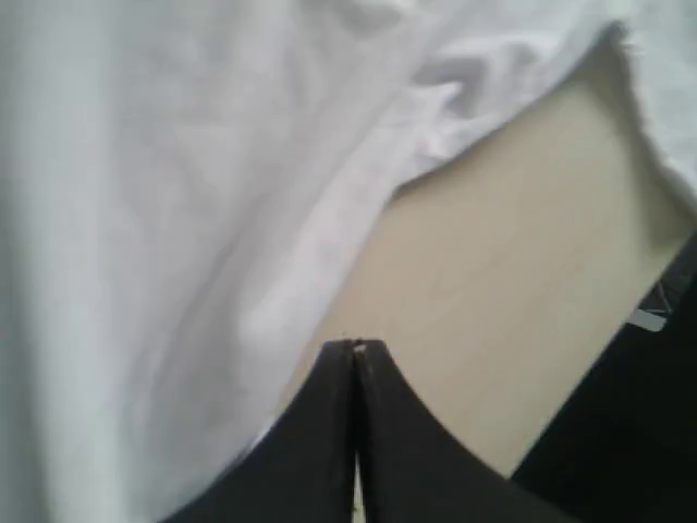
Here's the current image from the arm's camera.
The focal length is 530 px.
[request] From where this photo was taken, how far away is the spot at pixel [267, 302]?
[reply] around 21.2 cm
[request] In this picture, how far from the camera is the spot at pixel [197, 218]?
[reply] around 20.6 cm
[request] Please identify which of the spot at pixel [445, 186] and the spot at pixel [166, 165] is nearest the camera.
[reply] the spot at pixel [166, 165]
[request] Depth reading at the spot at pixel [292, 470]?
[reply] around 6.9 cm
